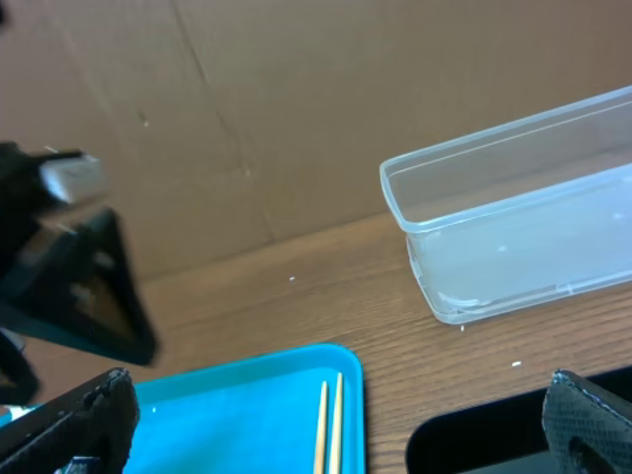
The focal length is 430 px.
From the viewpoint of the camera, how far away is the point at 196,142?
23.73 inches

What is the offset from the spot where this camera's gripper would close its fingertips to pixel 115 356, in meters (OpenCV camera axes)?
(-0.098, 0.021, 0.109)

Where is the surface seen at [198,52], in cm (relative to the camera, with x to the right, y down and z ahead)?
(-14.9, -23.5, 54.8)

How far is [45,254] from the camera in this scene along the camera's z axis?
181mm

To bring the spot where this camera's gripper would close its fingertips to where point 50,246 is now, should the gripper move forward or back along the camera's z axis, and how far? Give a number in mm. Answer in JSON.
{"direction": "forward", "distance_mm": 90}

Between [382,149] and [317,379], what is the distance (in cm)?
34.5

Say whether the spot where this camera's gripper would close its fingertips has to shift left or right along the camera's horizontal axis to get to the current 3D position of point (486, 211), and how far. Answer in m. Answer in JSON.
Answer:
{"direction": "right", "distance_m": 0.123}

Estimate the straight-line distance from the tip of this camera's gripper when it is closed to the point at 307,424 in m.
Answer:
0.26

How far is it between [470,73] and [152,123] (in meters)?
0.43

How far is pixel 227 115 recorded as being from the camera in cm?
58.3

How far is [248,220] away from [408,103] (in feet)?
0.94

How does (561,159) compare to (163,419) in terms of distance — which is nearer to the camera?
(163,419)

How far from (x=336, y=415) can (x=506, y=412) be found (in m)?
0.13

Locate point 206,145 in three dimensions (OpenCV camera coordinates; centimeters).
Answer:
(-15.2, -12.8, 60.4)

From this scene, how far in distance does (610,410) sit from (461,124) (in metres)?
0.55

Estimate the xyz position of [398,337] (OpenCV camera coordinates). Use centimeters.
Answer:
(7.5, 9.1, 38.5)

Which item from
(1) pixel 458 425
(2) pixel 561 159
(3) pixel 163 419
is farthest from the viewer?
(2) pixel 561 159

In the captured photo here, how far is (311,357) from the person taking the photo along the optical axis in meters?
0.38

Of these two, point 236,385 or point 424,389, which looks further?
point 236,385

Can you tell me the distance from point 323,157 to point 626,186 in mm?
377

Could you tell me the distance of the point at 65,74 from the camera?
57.0 centimetres

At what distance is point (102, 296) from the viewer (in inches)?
8.14

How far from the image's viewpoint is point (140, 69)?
56.2cm

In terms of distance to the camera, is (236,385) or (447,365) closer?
(447,365)

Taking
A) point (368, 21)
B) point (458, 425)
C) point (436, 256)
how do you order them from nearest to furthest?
point (458, 425) < point (436, 256) < point (368, 21)

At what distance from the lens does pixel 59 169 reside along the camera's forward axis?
24.4cm

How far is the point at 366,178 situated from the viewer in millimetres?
612
